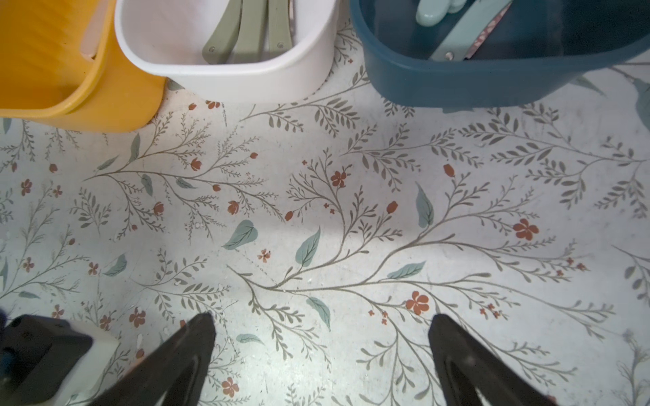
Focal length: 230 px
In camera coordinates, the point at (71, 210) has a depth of 23.8 centimeters.
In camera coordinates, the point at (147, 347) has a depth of 20.4 centimeters.
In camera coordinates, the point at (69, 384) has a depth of 13.0 centimeters.
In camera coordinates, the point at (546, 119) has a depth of 16.9 centimeters.
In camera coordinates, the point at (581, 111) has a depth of 16.5 centimeters.
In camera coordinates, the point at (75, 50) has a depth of 25.8 centimeters.
